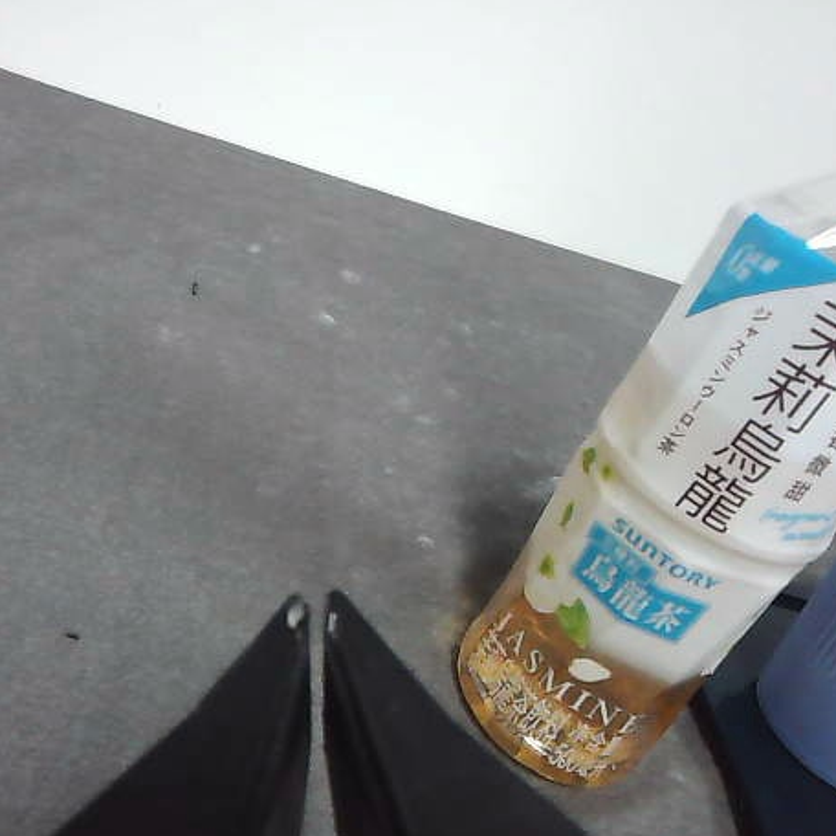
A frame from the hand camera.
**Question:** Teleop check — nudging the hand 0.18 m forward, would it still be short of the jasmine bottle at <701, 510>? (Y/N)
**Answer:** N.

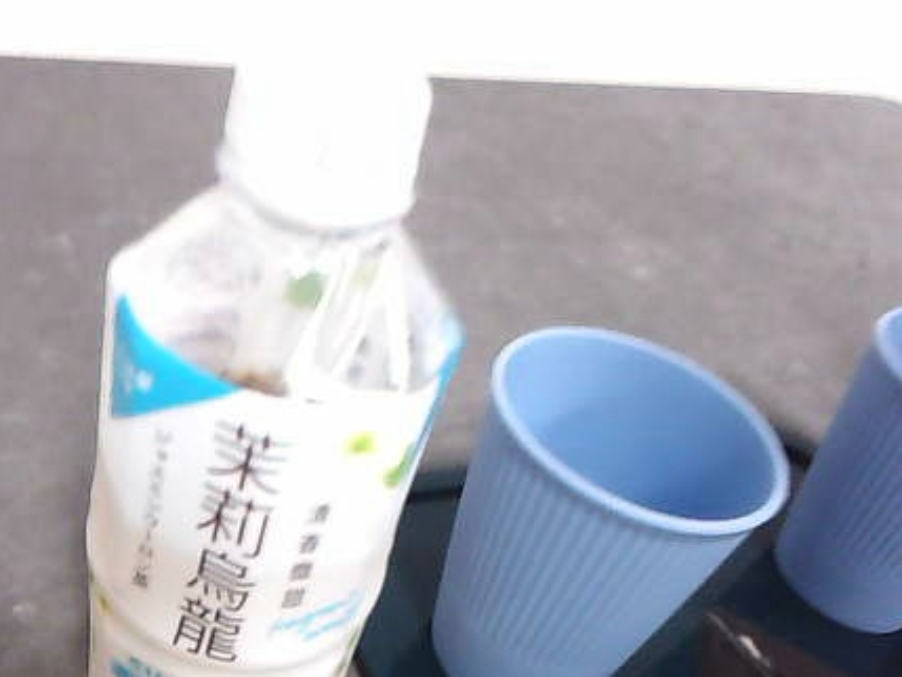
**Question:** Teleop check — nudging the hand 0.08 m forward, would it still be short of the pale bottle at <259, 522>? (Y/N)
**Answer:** N.

